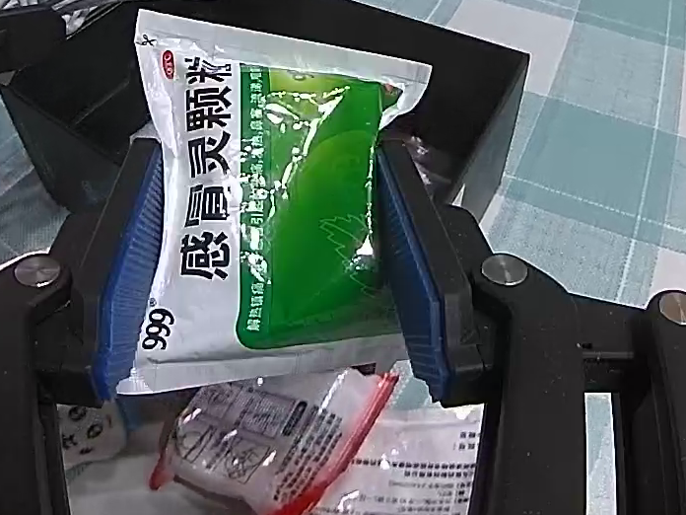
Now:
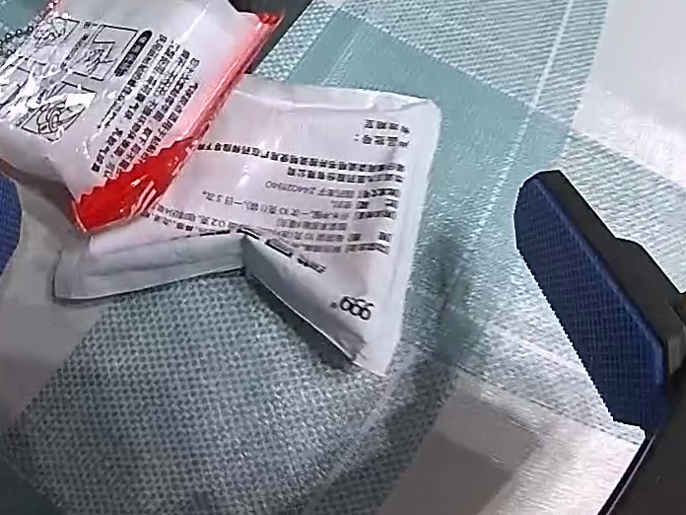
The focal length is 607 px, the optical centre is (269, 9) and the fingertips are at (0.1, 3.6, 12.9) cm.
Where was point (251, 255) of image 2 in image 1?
out of view
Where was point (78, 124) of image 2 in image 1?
[260, 471]
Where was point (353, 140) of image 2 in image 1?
[452, 448]
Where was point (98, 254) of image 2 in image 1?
out of view
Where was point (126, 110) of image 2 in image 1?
[294, 459]
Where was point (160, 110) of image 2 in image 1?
[317, 455]
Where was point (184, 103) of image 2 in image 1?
[333, 447]
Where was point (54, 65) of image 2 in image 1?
[229, 422]
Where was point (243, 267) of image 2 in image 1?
out of view
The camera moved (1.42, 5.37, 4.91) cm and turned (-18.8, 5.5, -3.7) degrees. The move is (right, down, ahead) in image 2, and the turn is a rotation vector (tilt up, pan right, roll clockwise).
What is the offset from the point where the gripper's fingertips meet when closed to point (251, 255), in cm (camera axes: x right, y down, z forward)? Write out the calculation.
Same point in image 1: out of view, so can't triangulate
Estimated depth ≈ 11.7 cm
Right of the camera ≈ -0.4 cm
Down from the camera ≈ 5.0 cm
Offset = (right, down, depth) − fingertips = (-0.4, 5.0, 11.7) − (0.1, 3.6, 12.9) = (-0.5, 1.4, -1.2) cm
Between the fingers? maybe
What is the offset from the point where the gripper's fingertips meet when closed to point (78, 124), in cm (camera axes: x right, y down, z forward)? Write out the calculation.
Same point in image 1: (260, 471)
Lens distortion: large, but it has little effect on this depth
With the camera's turn undone = (260, 471) rotated by (18.8, -5.5, 3.7) degrees = (188, 211)
Shift in x = 188 − 78 = 110 px
Pixels from centre = 188 − 269 = -81 px
Depth = (focal length × move right − pixels from centre × move ahead) / shift = (607 × 1.42 − (-81) × 4.91) / 110 = (861.94 − (-397.71)) / 110 = 1259.65 / 110 = 11.5 cm
Right of the camera ≈ -3.8 cm
Down from the camera ≈ 2.3 cm
Offset = (right, down, depth) − fingertips = (-3.8, 2.3, 11.5) − (0.1, 3.6, 12.9) = (-3.9, -1.3, -1.4) cm
Between the fingers? maybe
